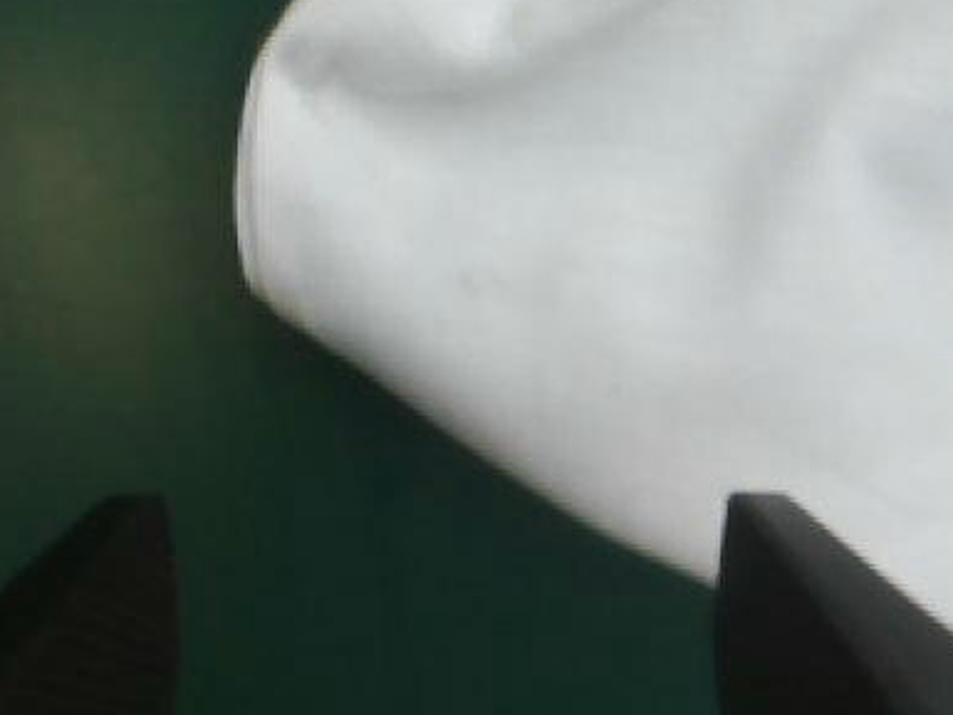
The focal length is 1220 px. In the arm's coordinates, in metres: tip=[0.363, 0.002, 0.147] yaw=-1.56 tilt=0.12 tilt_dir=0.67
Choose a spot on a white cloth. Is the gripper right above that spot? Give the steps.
White cloth: pixel (746, 115)
Spot straight below the gripper: (481, 355)
Gap right in the image ≈ 0.038 m
Gap up in the image ≈ 0.035 m
Image right, in the arm's axes = (cos(yaw), sin(yaw)) = (cos(-1.56), sin(-1.56)) = (0.011, -1.000)
Image up, in the arm's axes = (-sin(yaw), cos(yaw)) = (1.000, 0.011)
Move = gap right × image right + gap up × image up = 0.038 × (0.011, -1.000) + 0.035 × (1.000, 0.011) = (0.035, -0.038) m
New position = tip + move = (0.363, 0.002) + (0.035, -0.038) = (0.398, -0.036) m
Distance to move = √(0.035² + (-0.038)²) = 0.052 m
Lined up (within 0.02 m)? 0.052 ≥ 0.02, so no
